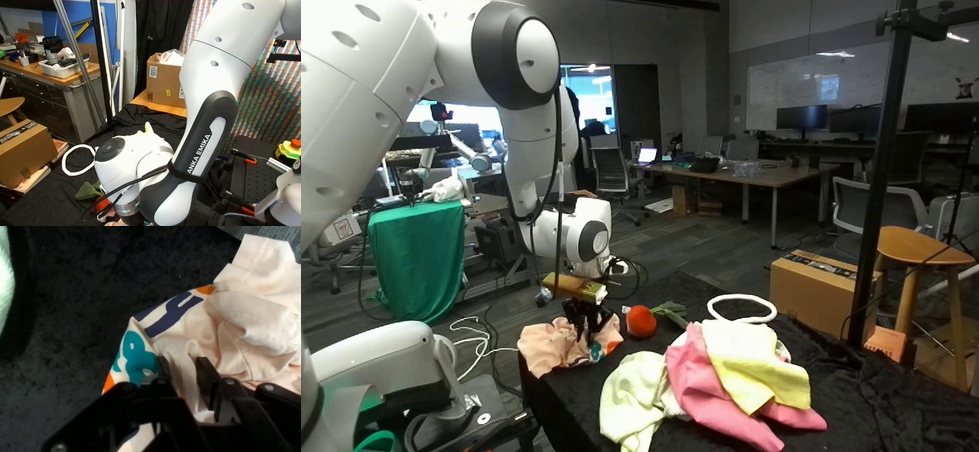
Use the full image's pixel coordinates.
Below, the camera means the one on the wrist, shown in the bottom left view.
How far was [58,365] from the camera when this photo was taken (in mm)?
197

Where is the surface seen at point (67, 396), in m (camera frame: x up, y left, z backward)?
(-0.051, 0.074, -0.202)

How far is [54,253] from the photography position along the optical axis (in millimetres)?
185

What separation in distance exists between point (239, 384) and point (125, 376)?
0.300 feet

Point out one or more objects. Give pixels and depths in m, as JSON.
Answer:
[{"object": "black cover", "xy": [65, 304], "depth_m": 0.192}]

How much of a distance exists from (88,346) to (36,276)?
7.2 centimetres

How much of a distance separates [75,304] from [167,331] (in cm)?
8.1

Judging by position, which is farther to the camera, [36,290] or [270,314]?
[36,290]

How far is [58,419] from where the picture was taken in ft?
0.668

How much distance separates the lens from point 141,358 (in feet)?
0.587

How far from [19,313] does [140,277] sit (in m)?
0.105

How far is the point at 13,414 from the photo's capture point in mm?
197

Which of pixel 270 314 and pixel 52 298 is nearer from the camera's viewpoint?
pixel 270 314

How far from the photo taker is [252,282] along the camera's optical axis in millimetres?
197

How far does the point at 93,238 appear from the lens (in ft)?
0.617

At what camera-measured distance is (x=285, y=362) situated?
0.525 feet

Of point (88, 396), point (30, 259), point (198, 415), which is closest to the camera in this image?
point (198, 415)

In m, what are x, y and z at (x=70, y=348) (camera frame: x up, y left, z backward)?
(-0.008, 0.070, -0.197)
